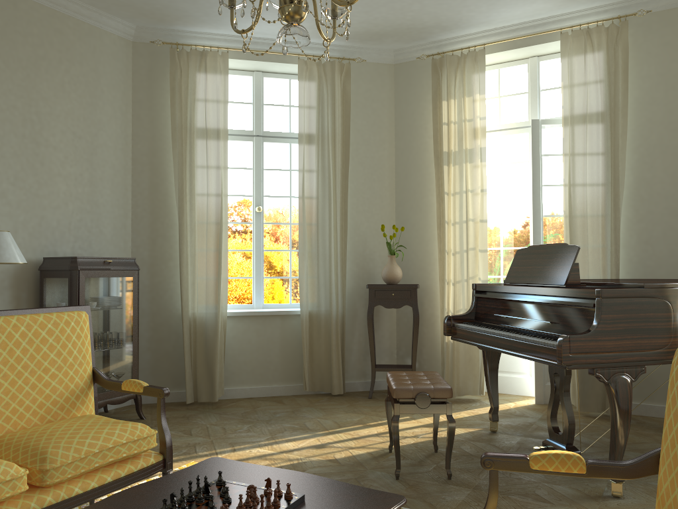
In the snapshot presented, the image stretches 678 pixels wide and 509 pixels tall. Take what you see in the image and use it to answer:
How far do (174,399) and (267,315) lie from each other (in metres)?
1.20

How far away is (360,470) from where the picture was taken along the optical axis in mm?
3709

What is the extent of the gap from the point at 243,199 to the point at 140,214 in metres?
1.09

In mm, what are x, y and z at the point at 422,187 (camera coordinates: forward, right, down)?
(6165, 872, -706)

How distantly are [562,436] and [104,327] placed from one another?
3.53 metres

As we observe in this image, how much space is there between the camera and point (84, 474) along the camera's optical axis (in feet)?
8.02

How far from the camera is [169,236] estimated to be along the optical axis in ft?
18.8

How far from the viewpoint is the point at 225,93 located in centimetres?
573

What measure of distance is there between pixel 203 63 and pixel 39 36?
1.43 meters

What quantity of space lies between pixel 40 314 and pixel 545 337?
2.79m

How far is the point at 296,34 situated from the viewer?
7.54ft

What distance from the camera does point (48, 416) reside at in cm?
280

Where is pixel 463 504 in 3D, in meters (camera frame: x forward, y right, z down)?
(3.17, 0.67, 1.35)

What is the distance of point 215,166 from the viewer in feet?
18.6

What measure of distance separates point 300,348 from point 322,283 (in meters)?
0.71

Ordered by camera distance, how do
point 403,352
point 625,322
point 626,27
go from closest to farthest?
1. point 625,322
2. point 626,27
3. point 403,352

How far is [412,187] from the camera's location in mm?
6220

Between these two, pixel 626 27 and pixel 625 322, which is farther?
pixel 626 27

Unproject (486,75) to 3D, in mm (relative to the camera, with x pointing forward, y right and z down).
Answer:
(6164, 1546, -1873)

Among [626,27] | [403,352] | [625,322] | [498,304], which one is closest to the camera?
[625,322]

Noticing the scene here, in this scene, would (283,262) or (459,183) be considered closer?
(459,183)

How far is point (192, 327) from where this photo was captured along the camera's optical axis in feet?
18.4

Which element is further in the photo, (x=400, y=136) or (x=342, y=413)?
(x=400, y=136)
